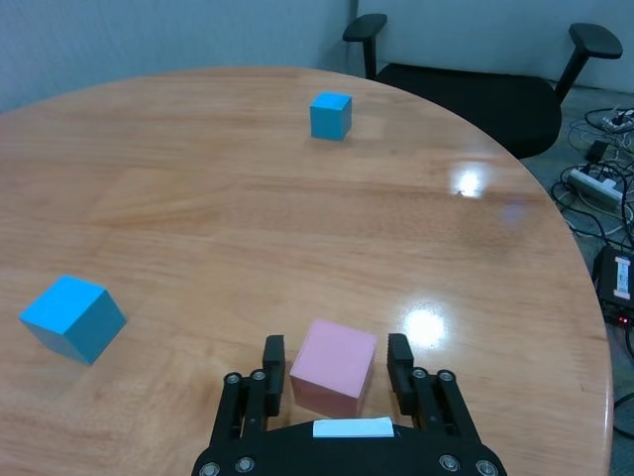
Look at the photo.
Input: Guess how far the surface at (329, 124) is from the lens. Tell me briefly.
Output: The range from the camera to the surface at (329, 124) is 13.5 inches.
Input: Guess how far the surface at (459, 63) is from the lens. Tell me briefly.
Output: The range from the camera to the surface at (459, 63) is 48.6 inches.
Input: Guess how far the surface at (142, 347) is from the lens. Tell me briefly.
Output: The range from the camera to the surface at (142, 347) is 8.2 inches.
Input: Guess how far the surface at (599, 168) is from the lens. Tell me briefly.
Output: The range from the camera to the surface at (599, 168) is 60.5 inches.
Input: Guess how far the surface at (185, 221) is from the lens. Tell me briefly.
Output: The range from the camera to the surface at (185, 221) is 11.1 inches.
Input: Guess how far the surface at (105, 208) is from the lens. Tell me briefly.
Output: The range from the camera to the surface at (105, 208) is 11.8 inches.
